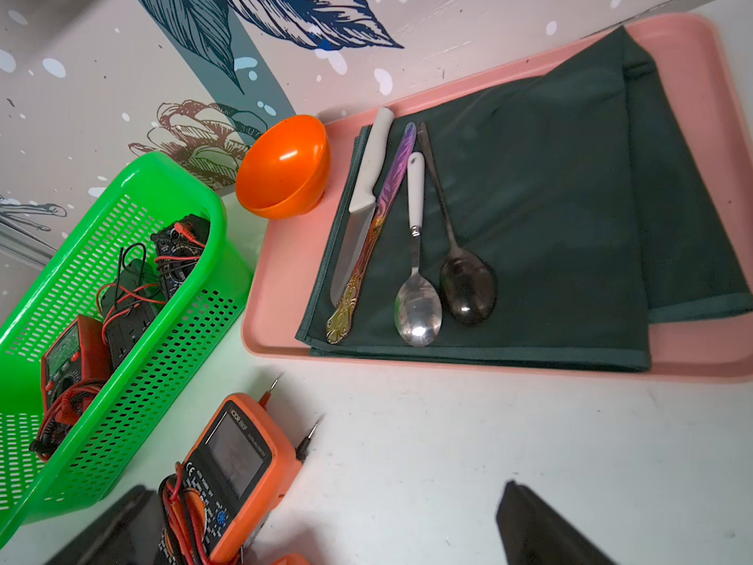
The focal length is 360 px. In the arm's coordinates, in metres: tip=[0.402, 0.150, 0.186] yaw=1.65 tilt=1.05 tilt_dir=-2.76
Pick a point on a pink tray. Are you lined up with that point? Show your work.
Pink tray: pixel (739, 347)
Where the gripper would land if it went straight down: (452, 511)
Gap right in the image ≈ 0.164 m
Gap up in the image ≈ 0.073 m
Image right, in the arm's axes = (cos(yaw), sin(yaw)) = (cos(1.65), sin(1.65)) = (-0.079, 0.997)
Image up, in the arm's axes = (-sin(yaw), cos(yaw)) = (-0.997, -0.079)
Move = gap right × image right + gap up × image up = 0.164 × (-0.079, 0.997) + 0.073 × (-0.997, -0.079) = (-0.086, 0.158) m
Goal = tip + move = (0.402, 0.150) + (-0.086, 0.158) = (0.316, 0.308) m
Distance to move = √((-0.086)² + 0.158²) = 0.180 m
Lined up (within 0.02 m)? 0.180 ≥ 0.02, so no
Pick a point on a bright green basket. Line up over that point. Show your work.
Bright green basket: pixel (205, 308)
Where the gripper would land if it went straight down: (452, 511)
Gap right in the image ≈ -0.191 m
Gap up in the image ≈ 0.156 m
Image right, in the arm's axes = (cos(yaw), sin(yaw)) = (cos(1.65), sin(1.65)) = (-0.079, 0.997)
Image up, in the arm's axes = (-sin(yaw), cos(yaw)) = (-0.997, -0.079)
Move = gap right × image right + gap up × image up = -0.191 × (-0.079, 0.997) + 0.156 × (-0.997, -0.079) = (-0.140, -0.203) m
Goal = tip + move = (0.402, 0.150) + (-0.140, -0.203) = (0.262, -0.053) m
Distance to move = √((-0.140)² + (-0.203)²) = 0.247 m
Lined up before moving (within 0.02 m)? 0.247 ≥ 0.02, so no
